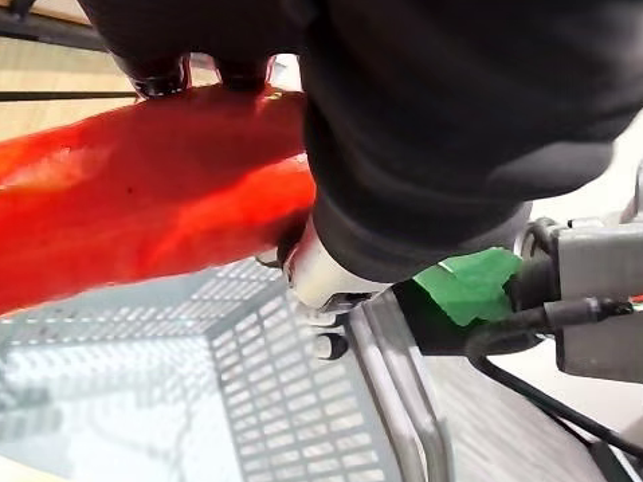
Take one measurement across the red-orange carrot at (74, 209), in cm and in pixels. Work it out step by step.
Physical span ≈ 4.2 cm
Opposite edges: (54, 128), (93, 286)
Span in pixels = √((93 − 54)² + (286 − 128)²) = 163 px
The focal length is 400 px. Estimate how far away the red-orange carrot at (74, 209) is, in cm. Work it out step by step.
Distance from the camera = focal length × physical span ÷ span in pixels = 400 × 4.2 ÷ 163 = 10.3 cm
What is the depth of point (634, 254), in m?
0.129
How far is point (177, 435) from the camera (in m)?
0.384
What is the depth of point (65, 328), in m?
0.346
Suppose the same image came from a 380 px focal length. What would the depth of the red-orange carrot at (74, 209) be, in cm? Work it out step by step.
Distance from the camera = focal length × physical span ÷ span in pixels = 380 × 4.2 ÷ 163 = 9.8 cm
